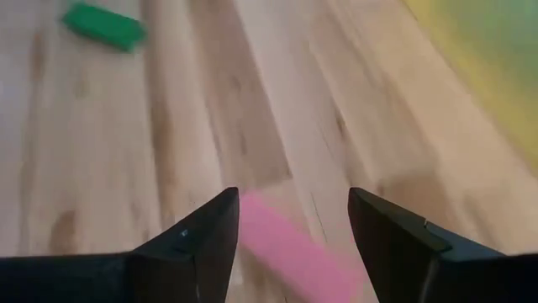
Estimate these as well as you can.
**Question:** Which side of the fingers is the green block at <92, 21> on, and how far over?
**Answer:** About 156 millimeters left.

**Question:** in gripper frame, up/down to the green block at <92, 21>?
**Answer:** Roughly 77 millimeters up.

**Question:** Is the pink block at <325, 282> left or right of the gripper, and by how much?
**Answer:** Probably 16 millimeters right.

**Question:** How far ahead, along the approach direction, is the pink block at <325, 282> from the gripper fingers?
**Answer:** 13 millimeters along the approach axis.

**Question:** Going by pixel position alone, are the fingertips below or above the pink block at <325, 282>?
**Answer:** The fingertips appear above the pink block at <325, 282> in the picture.

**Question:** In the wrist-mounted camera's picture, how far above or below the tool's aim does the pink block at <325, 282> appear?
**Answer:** Roughly 58 millimeters down.

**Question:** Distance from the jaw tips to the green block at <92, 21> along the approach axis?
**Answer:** 143 millimeters from the fingertips.

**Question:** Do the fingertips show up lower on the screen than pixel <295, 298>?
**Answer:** No.

